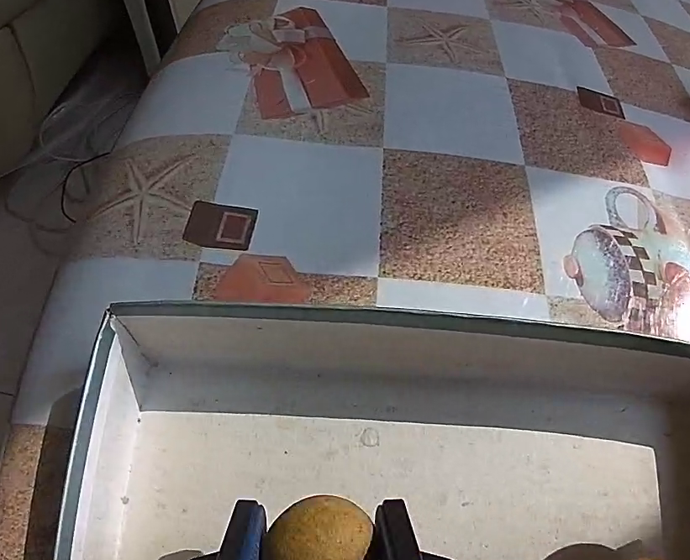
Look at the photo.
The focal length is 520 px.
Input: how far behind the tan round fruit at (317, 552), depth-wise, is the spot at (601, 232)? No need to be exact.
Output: The spot at (601, 232) is 4 inches farther back.
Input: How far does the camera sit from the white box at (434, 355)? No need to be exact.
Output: About 6 inches.
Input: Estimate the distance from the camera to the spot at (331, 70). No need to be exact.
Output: 10 inches.
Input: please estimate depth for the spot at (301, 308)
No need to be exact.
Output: Roughly 5 inches from the viewpoint.
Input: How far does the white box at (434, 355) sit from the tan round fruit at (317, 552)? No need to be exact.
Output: Looks like 3 inches.
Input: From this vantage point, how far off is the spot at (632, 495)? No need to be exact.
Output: Roughly 5 inches.
